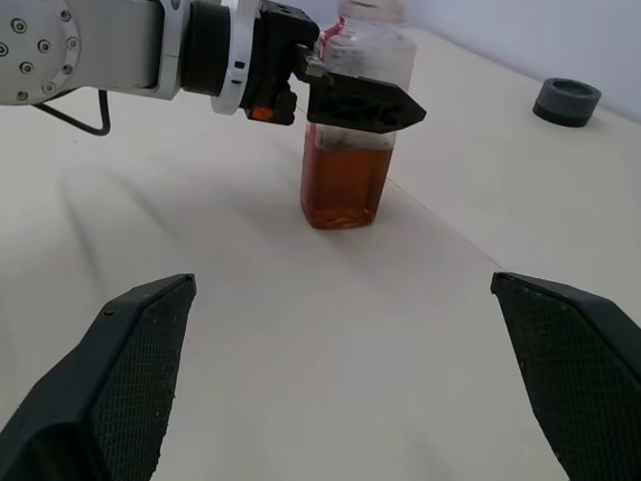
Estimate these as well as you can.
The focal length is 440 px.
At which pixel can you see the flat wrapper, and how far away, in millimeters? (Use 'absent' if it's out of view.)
absent
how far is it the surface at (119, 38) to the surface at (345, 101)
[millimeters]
123mm
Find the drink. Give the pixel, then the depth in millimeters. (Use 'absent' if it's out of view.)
(341, 185), 308mm
